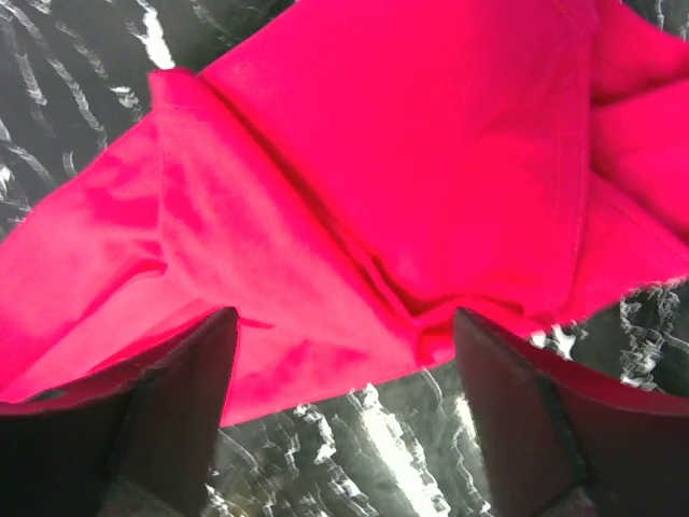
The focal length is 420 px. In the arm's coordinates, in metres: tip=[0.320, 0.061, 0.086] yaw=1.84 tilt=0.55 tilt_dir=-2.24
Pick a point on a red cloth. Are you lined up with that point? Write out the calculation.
Red cloth: at (389, 164)
Where the gripper would land: (389, 252)
Error right in the image ≈ -0.002 m
Error up in the image ≈ 0.042 m
Image right, in the arm's axes = (cos(yaw), sin(yaw)) = (cos(1.84), sin(1.84)) = (-0.266, 0.964)
Image up, in the arm's axes = (-sin(yaw), cos(yaw)) = (-0.964, -0.266)
Move = error right * image right + error up * image up = -0.002 * (-0.266, 0.964) + 0.042 * (-0.964, -0.266) = (-0.040, -0.013) m
Goal = tip + move = (0.320, 0.061) + (-0.040, -0.013) = (0.280, 0.048) m
Distance to move = sqrt((-0.040)^2 + (-0.013)^2) = 0.042 m
Lined up (within 0.02 m)? 0.042 >= 0.02, so no
